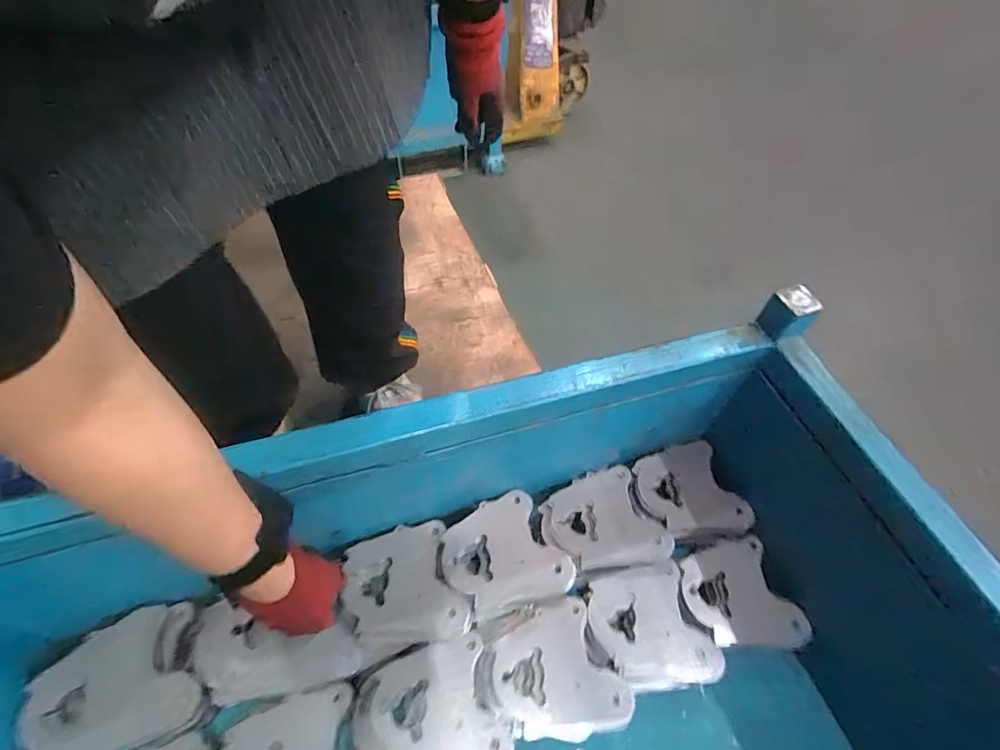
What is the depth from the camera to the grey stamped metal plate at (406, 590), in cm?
59.5
